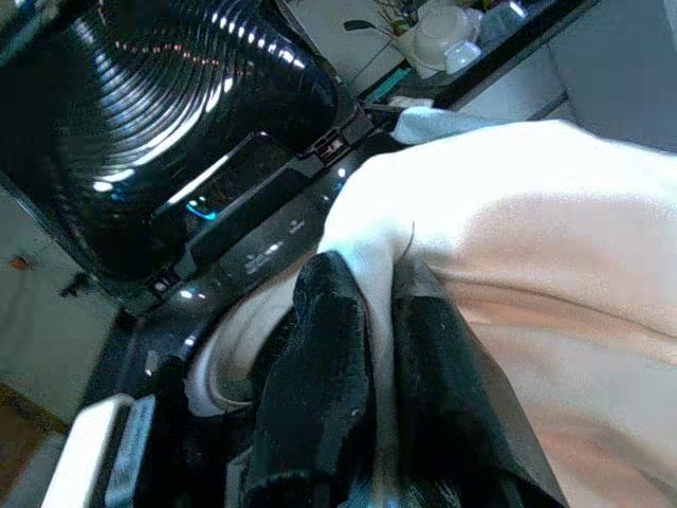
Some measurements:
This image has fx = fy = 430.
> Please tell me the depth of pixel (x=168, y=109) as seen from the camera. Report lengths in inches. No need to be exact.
23
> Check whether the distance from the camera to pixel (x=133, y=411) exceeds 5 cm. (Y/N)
Y.
